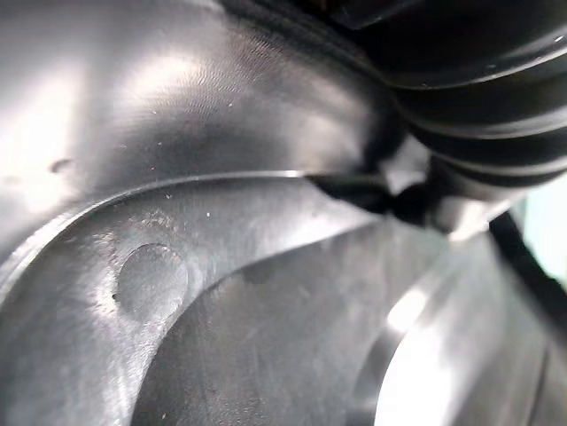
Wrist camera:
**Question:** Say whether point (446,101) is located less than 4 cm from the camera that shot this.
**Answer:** No.

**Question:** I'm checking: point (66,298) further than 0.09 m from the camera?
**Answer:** No.

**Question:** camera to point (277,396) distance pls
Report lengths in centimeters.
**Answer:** Roughly 8.5 cm.

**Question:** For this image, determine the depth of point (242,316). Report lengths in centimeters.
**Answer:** Roughly 8.7 cm.

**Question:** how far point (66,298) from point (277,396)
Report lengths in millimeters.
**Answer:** Roughly 65 mm.

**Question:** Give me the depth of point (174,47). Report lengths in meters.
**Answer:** Roughly 0.083 m.

